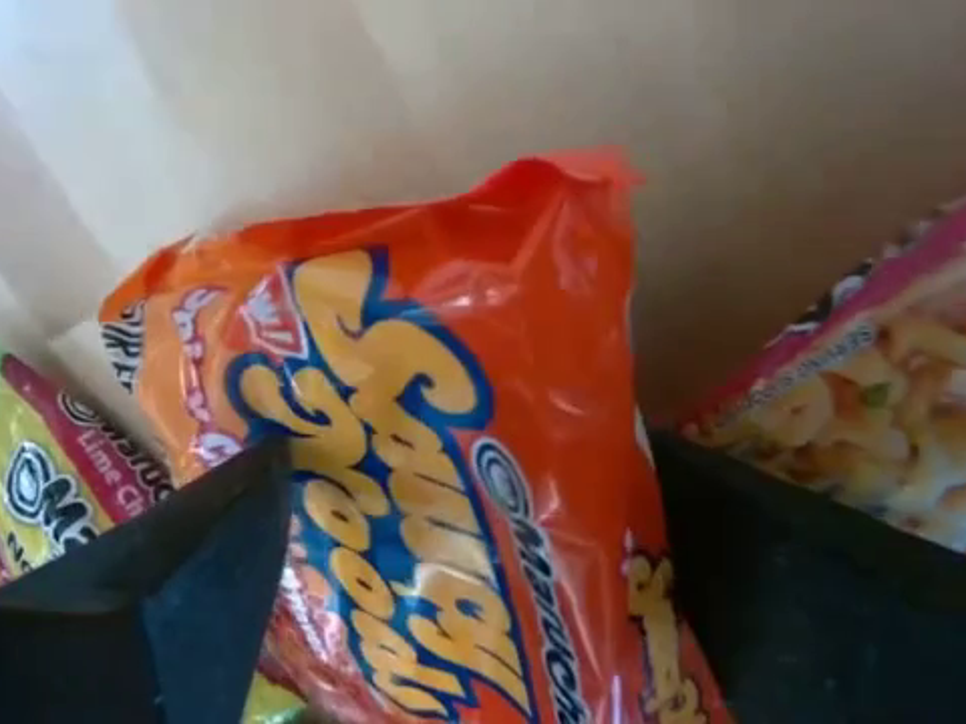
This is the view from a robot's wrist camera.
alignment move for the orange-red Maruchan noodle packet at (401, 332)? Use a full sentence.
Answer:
The in-plane displacement between the gripper axis and the orange-red Maruchan noodle packet at (401, 332) amounts to 1.1 centimetres left and 3.1 centimetres up.
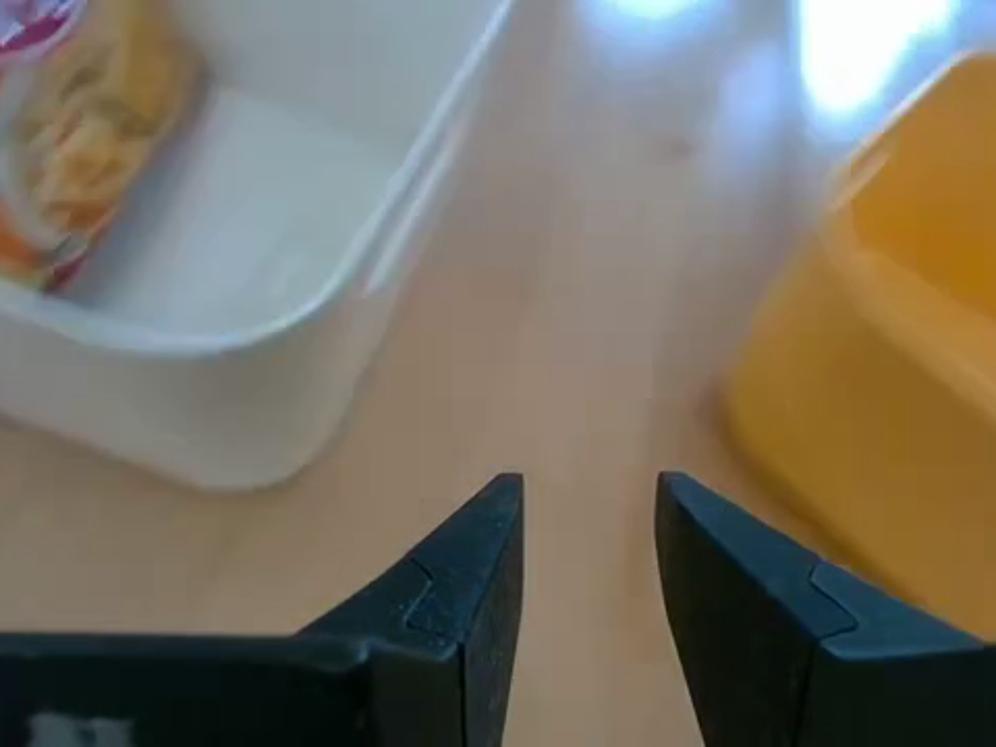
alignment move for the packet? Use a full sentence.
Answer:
The in-plane displacement between the gripper axis and the packet amounts to 11.6 centimetres left and 6.5 centimetres up.
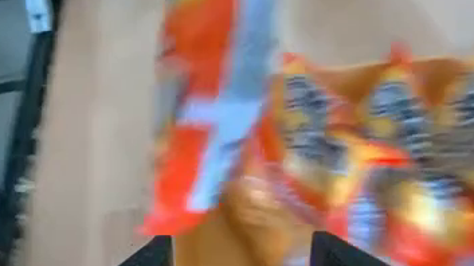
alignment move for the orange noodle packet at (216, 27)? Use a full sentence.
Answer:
The in-plane displacement between the gripper axis and the orange noodle packet at (216, 27) amounts to 0.4 centimetres left and 5.3 centimetres up.
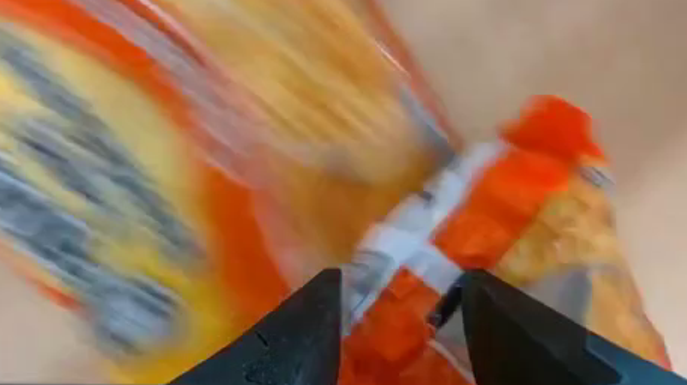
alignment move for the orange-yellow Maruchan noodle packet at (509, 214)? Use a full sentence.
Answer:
The in-plane displacement between the gripper axis and the orange-yellow Maruchan noodle packet at (509, 214) amounts to 2.5 centimetres right and 1.5 centimetres up.
